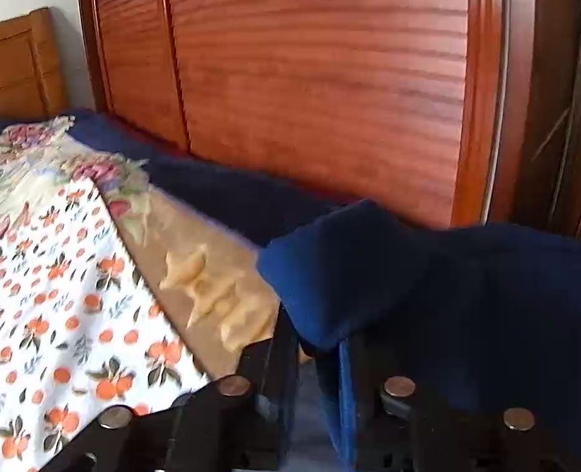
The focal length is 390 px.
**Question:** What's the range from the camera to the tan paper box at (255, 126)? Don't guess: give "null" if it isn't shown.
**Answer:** null

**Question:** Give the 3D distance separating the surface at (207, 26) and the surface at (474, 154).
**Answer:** ~20.7 inches

